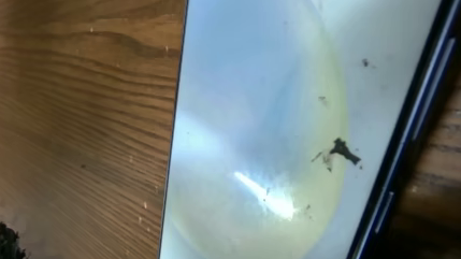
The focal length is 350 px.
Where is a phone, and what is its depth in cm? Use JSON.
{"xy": [319, 46], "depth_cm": 8.3}
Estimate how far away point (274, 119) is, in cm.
9.6
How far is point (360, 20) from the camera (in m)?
0.076
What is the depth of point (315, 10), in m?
0.082
